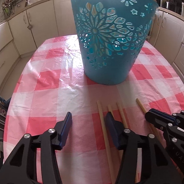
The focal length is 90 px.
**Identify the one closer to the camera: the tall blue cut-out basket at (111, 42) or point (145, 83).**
The tall blue cut-out basket at (111, 42)

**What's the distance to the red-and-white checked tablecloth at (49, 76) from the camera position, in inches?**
6.8 inches

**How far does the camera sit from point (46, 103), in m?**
0.136 meters

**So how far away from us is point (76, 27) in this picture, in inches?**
4.0 inches

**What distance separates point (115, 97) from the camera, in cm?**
14.8 centimeters

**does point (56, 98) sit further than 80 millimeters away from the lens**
Yes

